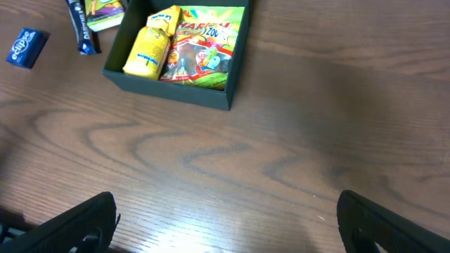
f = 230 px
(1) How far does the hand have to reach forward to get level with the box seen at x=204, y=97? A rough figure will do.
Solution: 11 inches.
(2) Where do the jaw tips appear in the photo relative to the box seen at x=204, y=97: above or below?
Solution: Below.
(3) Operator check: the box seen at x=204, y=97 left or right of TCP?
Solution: Left.
